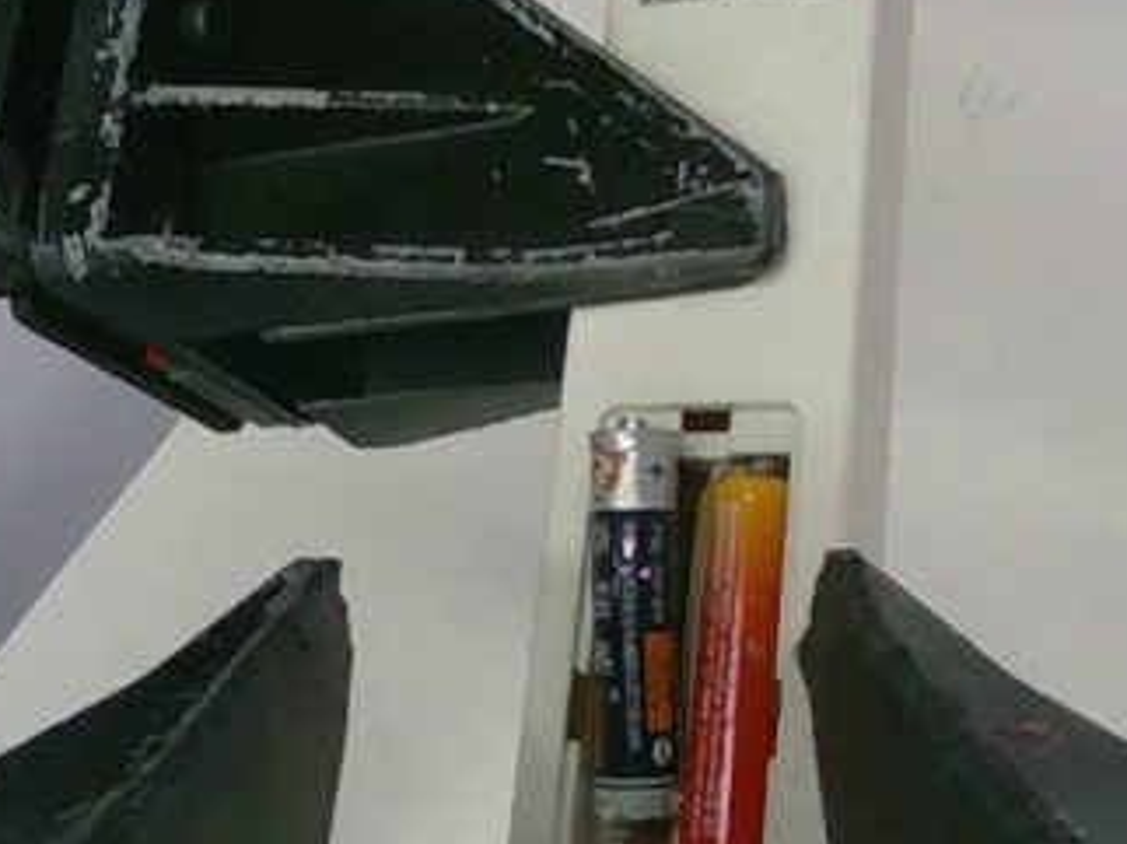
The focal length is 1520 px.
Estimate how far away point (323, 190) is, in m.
0.186
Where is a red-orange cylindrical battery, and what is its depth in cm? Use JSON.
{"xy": [743, 513], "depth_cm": 15.9}
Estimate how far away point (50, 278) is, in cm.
18.8
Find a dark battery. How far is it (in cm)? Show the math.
Location: (631, 530)
Edge pixels: (635, 425), (635, 821)
Span in the image = 821 − 425 = 396 px
Real span ≈ 4.2 cm
Depth = focal length × real span ÷ span in the image = 1520 × 4.2 ÷ 396 = 16.1 cm
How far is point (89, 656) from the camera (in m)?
0.673
